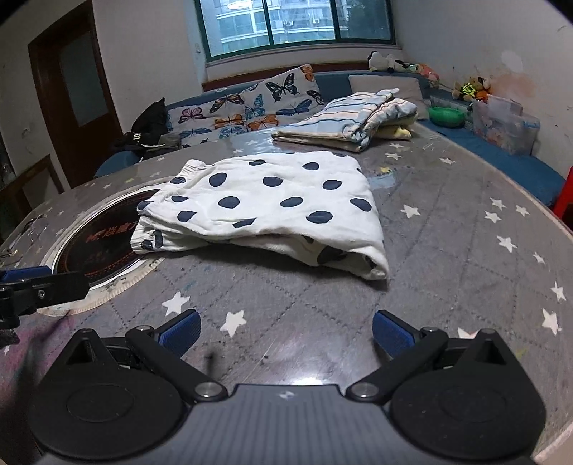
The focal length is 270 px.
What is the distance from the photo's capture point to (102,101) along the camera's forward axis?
182.5cm

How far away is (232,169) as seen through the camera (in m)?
0.299

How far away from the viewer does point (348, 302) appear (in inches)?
7.30

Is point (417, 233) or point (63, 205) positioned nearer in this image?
point (417, 233)

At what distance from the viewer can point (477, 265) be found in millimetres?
185

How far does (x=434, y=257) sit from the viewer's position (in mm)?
202

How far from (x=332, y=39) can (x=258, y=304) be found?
2.992 meters

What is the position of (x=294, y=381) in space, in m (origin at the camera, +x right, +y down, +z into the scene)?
(0.005, 0.080, 0.146)

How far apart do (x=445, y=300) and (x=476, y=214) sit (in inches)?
5.28

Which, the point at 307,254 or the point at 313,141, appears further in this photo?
the point at 313,141

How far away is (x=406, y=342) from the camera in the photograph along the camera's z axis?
94 mm

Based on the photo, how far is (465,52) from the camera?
1.252m

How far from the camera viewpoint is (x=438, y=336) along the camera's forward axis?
0.079m

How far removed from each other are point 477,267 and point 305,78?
1903mm

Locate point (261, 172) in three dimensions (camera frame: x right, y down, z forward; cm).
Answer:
(-2.7, -8.4, 28.9)

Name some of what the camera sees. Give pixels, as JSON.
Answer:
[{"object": "clear box", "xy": [504, 122]}]

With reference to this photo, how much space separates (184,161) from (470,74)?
2.125 m
